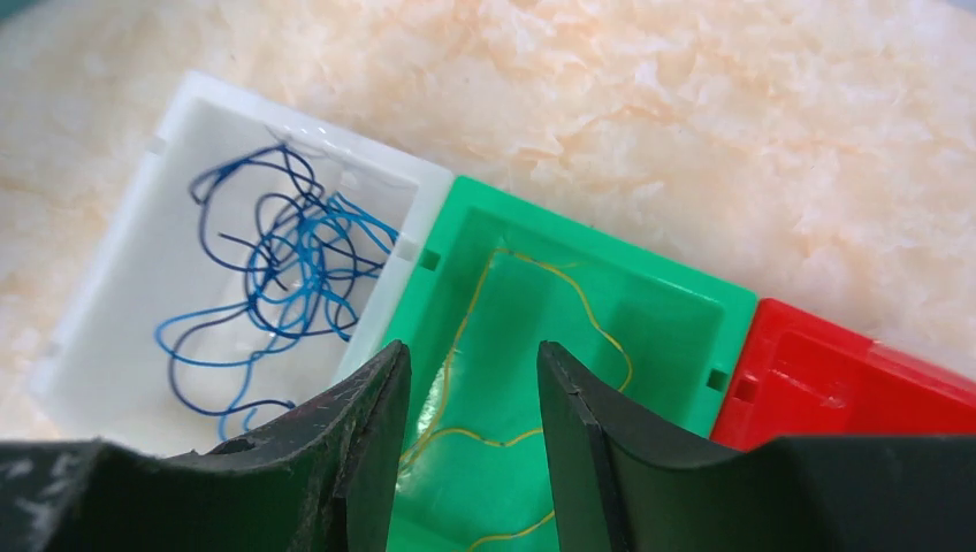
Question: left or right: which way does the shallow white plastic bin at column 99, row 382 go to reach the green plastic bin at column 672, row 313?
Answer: right

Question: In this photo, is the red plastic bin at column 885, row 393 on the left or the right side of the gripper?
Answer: right

